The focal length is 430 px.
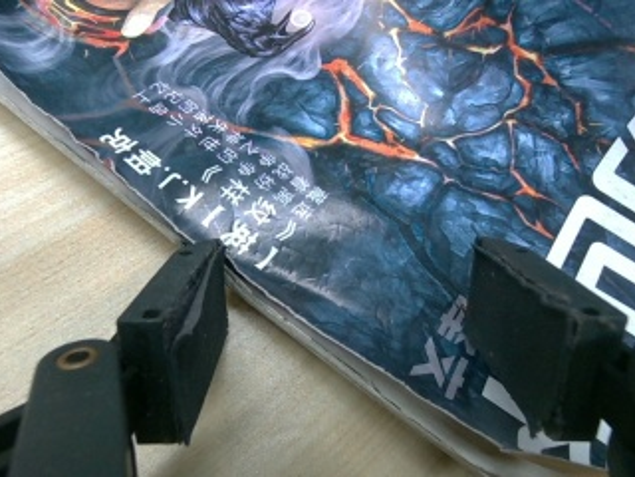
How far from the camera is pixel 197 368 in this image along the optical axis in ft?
0.24

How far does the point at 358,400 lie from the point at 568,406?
0.05m

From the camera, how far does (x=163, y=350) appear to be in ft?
0.20

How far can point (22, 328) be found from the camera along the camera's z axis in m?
0.10

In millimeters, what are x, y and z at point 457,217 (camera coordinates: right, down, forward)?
(34, -5, 107)

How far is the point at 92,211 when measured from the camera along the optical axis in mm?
118

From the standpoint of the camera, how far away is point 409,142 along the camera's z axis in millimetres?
119

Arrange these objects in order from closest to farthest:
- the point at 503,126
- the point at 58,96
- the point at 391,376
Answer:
the point at 391,376, the point at 58,96, the point at 503,126

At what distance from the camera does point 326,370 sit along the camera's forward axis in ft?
0.35

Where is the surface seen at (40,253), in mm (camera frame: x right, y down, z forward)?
(-72, 4, 111)

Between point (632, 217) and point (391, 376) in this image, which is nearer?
point (391, 376)

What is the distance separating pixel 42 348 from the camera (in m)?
0.10

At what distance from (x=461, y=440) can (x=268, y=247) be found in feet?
0.18

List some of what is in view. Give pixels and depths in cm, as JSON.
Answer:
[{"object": "dark lava-patterned cover", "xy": [409, 150], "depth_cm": 11.7}]

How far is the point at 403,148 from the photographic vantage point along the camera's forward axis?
0.386ft

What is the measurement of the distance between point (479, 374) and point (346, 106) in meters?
0.08

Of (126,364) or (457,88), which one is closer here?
(126,364)

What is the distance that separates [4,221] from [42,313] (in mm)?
29
